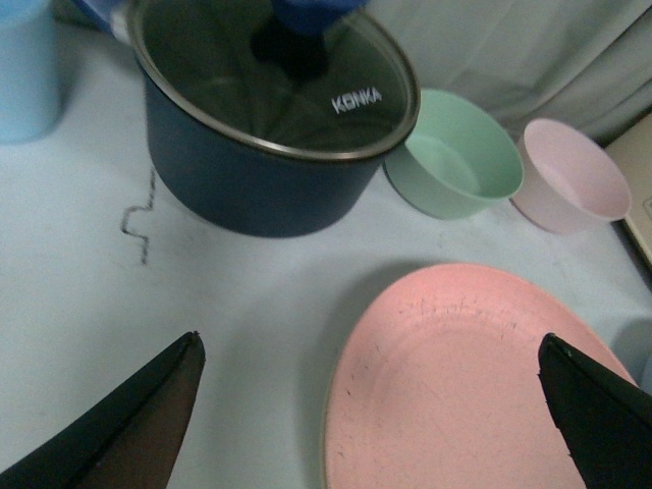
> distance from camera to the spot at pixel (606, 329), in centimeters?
Roughly 34.3 centimeters.
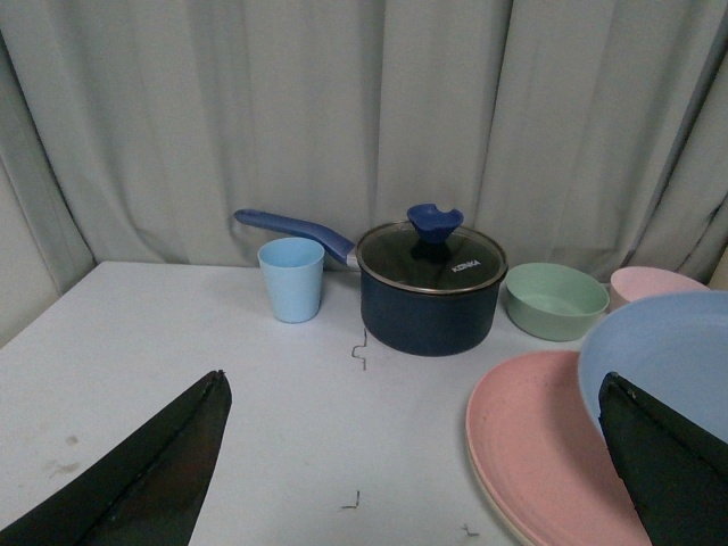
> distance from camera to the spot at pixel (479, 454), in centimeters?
Roughly 36.9 centimeters.
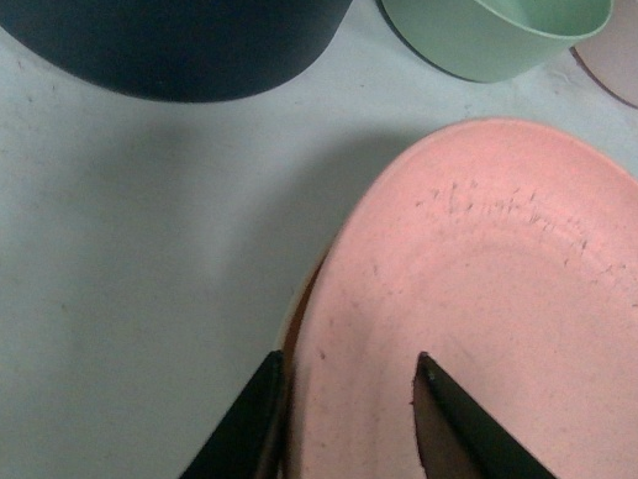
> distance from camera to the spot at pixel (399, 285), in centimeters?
Roughly 15.0 centimeters.
